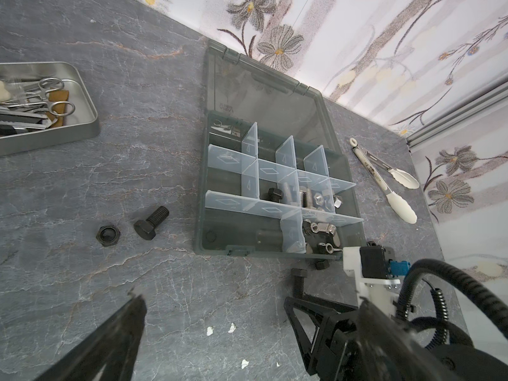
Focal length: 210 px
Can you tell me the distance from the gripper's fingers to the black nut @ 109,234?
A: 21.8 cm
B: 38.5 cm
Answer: A: 21.8 cm
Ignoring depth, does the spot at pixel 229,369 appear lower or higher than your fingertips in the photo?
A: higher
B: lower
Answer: B: lower
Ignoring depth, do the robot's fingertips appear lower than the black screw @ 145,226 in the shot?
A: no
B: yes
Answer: B: yes
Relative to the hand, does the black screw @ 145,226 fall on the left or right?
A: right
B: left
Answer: B: left
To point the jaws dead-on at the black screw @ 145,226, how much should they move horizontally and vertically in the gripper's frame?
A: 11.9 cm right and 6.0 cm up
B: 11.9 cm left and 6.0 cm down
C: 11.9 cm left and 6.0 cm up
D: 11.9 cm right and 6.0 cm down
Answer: B: 11.9 cm left and 6.0 cm down
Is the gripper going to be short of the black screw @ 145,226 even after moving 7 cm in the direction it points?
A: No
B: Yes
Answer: B: Yes
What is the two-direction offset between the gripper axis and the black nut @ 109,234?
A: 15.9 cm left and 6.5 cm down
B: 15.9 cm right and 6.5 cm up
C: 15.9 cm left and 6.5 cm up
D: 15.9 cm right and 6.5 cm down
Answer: A: 15.9 cm left and 6.5 cm down
